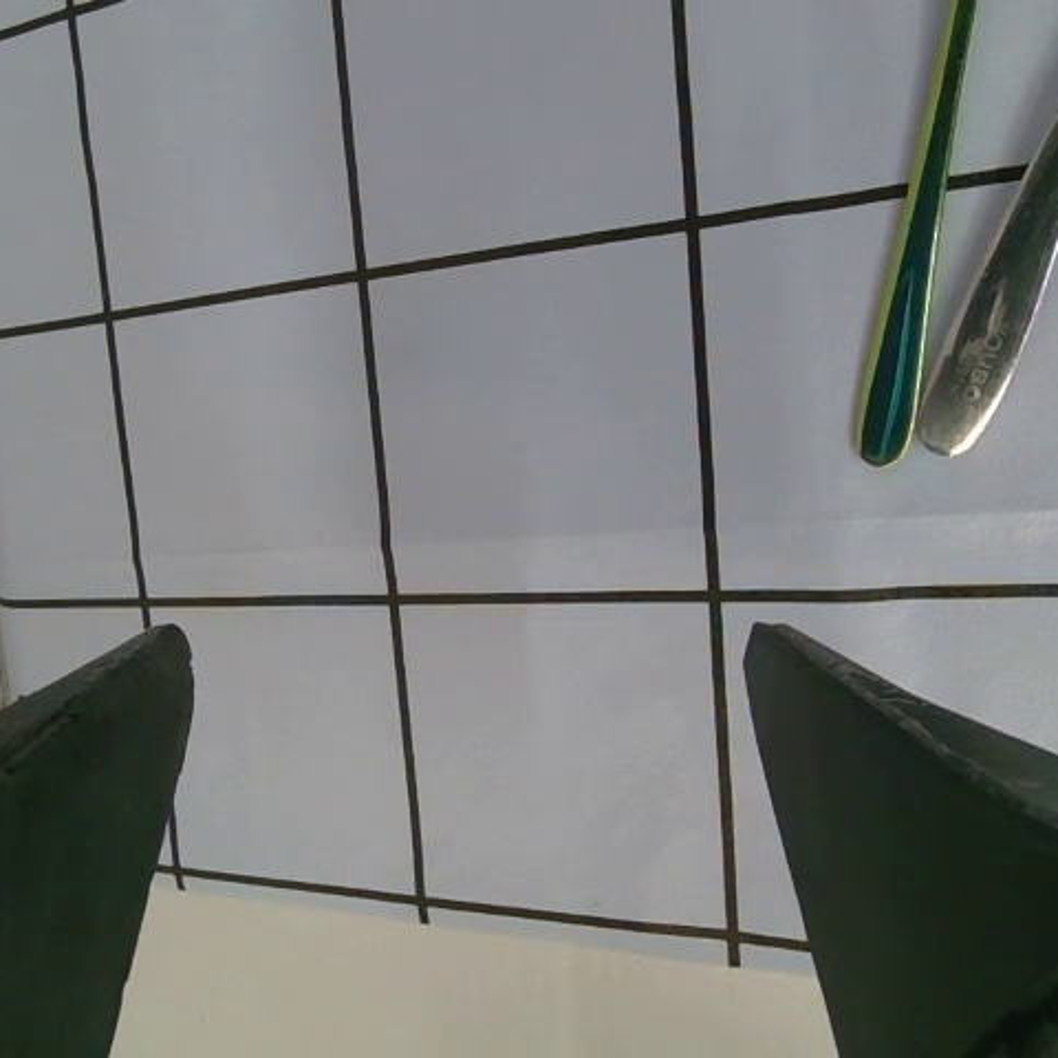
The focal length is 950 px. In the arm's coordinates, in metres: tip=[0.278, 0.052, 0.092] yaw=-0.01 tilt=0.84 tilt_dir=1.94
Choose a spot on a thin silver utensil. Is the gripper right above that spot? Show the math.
Thin silver utensil: at (990, 331)
Spot straight below the gripper: (604, 570)
Gap right in the image ≈ 0.079 m
Gap up in the image ≈ 0.053 m
Image right, in the arm's axes = (cos(yaw), sin(yaw)) = (cos(-0.01), sin(-0.01)) = (1.000, -0.010)
Image up, in the arm's axes = (-sin(yaw), cos(yaw)) = (0.010, 1.000)
Move = gap right × image right + gap up × image up = 0.079 × (1.000, -0.010) + 0.053 × (0.010, 1.000) = (0.080, 0.052) m
Goal = tip + move = (0.278, 0.052) + (0.080, 0.052) = (0.358, 0.104) m
Length of the move = √(0.080² + 0.052²) = 0.095 m
Lined up (within 0.02 m)? 0.095 ≥ 0.02, so no
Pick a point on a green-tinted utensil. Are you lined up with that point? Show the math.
Green-tinted utensil: at (891, 375)
Spot straight below the gripper: (604, 570)
Gap right in the image ≈ 0.062 m
Gap up in the image ≈ 0.045 m
Image right, in the arm's axes = (cos(yaw), sin(yaw)) = (cos(-0.01), sin(-0.01)) = (1.000, -0.010)
Image up, in the arm's axes = (-sin(yaw), cos(yaw)) = (0.010, 1.000)
Move = gap right × image right + gap up × image up = 0.062 × (1.000, -0.010) + 0.045 × (0.010, 1.000) = (0.062, 0.044) m
Goal = tip + move = (0.278, 0.052) + (0.062, 0.044) = (0.340, 0.096) m
Length of the move = √(0.062² + 0.044²) = 0.076 m
Lined up (within 0.02 m)? 0.076 ≥ 0.02, so no
